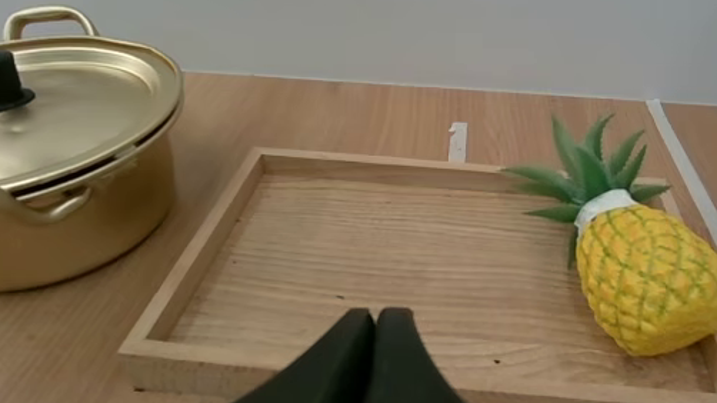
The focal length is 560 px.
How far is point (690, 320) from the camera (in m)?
0.222
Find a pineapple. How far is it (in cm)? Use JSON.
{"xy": [657, 286], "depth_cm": 22.1}
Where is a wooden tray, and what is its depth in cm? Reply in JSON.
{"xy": [312, 236], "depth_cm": 31.1}
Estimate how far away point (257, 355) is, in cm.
23.0
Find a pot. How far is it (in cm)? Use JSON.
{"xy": [80, 110], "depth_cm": 28.6}
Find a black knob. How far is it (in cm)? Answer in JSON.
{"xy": [3, 93], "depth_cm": 27.4}
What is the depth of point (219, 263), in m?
0.290
